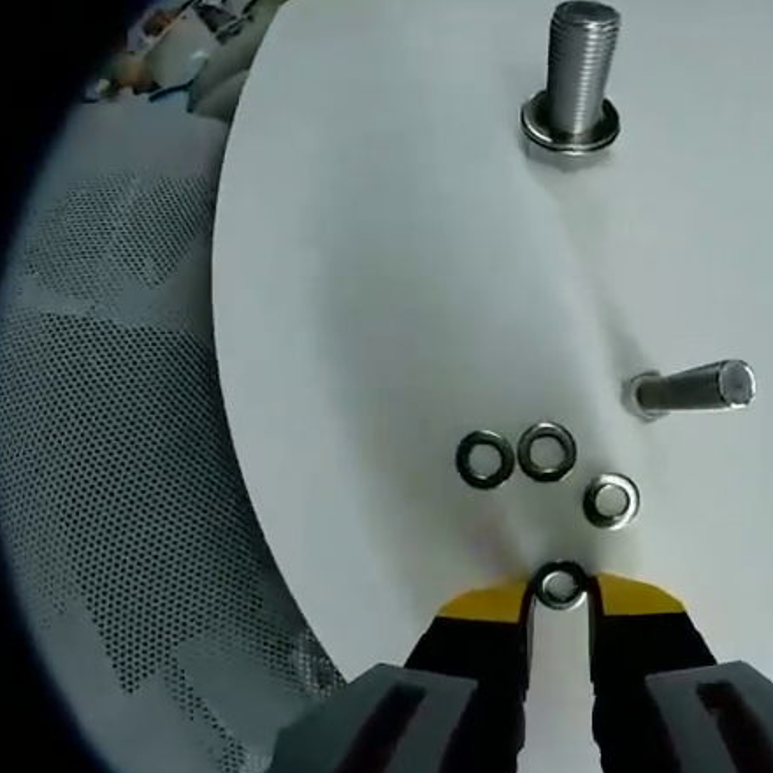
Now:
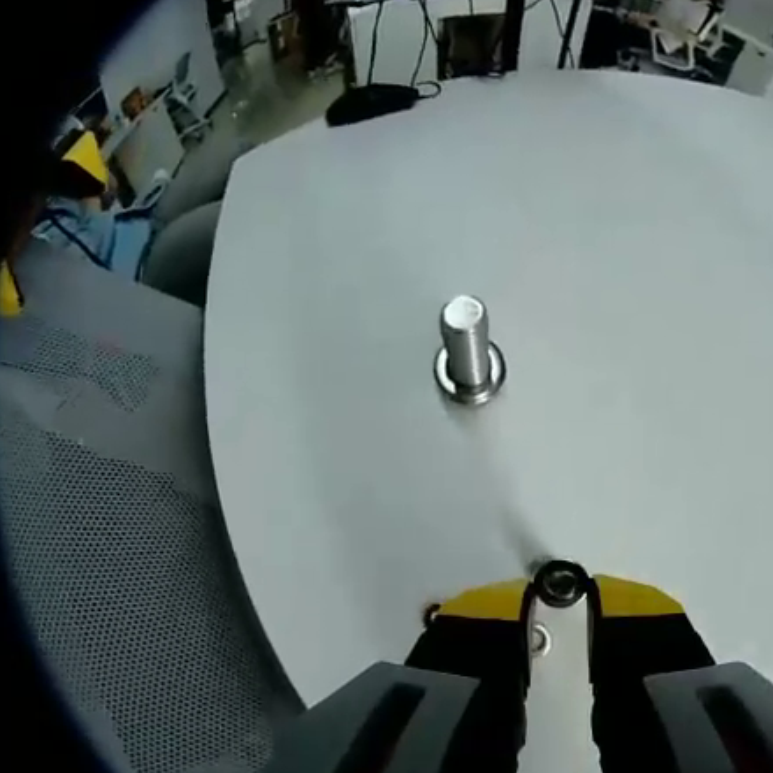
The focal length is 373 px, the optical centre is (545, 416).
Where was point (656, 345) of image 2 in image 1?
out of view
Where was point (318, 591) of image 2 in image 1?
[315, 408]
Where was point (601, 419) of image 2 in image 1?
[730, 214]
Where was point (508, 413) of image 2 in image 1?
[613, 181]
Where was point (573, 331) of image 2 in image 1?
[693, 119]
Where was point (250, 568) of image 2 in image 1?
[235, 386]
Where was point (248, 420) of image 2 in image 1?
[261, 205]
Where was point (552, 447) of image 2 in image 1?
[670, 229]
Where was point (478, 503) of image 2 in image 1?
[564, 283]
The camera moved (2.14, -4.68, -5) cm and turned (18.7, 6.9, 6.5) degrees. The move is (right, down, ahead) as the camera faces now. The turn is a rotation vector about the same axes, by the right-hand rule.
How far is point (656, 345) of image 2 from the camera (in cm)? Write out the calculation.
Match in image 1: out of view, so can't triangulate
Estimated depth ≈ 22.5 cm
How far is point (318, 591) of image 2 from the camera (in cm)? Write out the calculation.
Match in image 1: (315, 408)
Lens distortion: too large to triangulate
Estimated depth ≈ 15.2 cm
